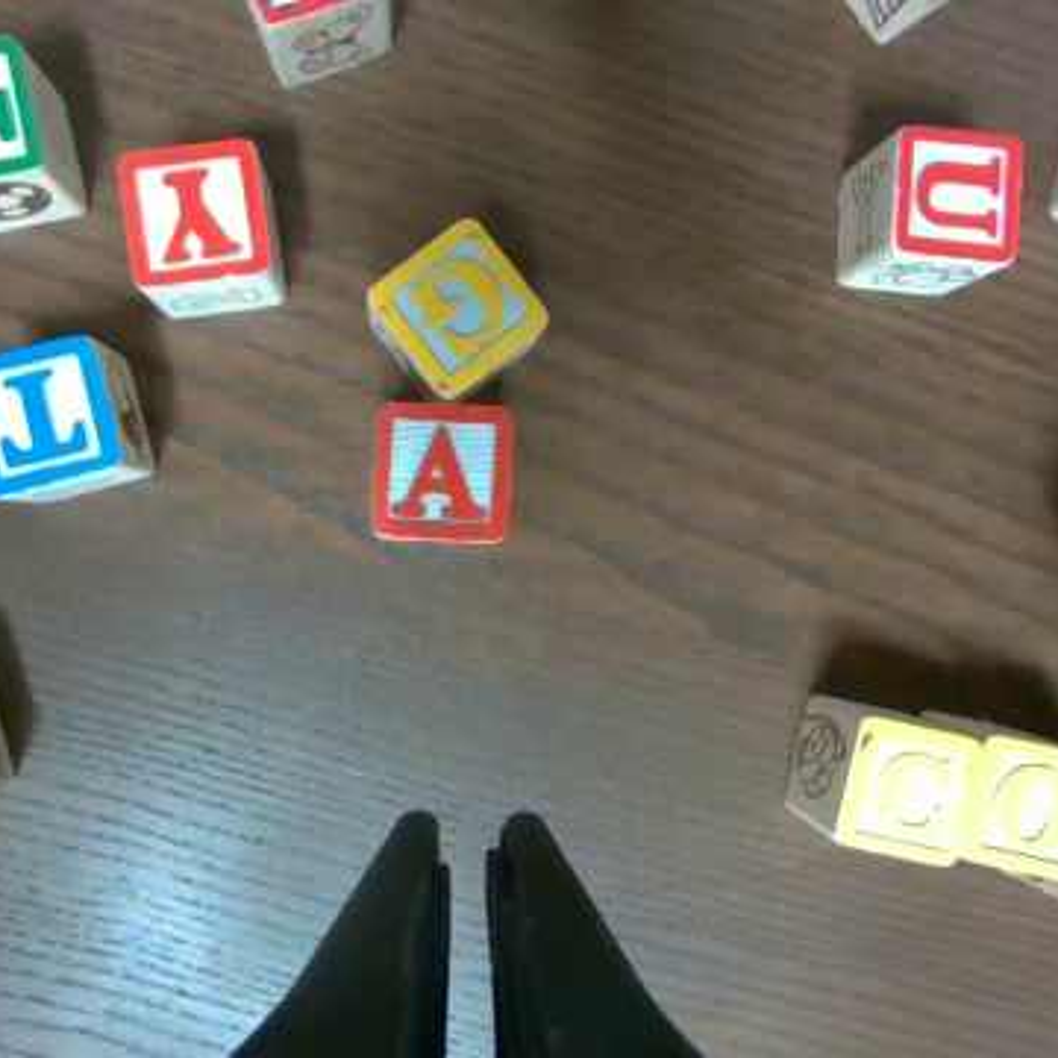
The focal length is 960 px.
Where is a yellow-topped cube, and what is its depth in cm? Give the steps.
Location: (459, 312)
Edges: (412, 255), (499, 371)
Apparent size = √((499 - 412)² + (371 - 255)²) = 145 px
Real size ≈ 3.2 cm
Distance from the camera = focal length · real size / apparent size = 960 · 3.2 / 145 = 21.2 cm
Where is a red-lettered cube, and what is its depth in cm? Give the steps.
Location: (198, 192)
Edges: (189, 146), (214, 312)
Apparent size = √((214 - 189)² + (312 - 146)²) = 168 px
Real size ≈ 3.6 cm
Distance from the camera = focal length · real size / apparent size = 960 · 3.6 / 168 = 20.6 cm
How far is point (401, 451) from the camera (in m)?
0.210
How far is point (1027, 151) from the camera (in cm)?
25.1
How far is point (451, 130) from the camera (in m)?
0.241
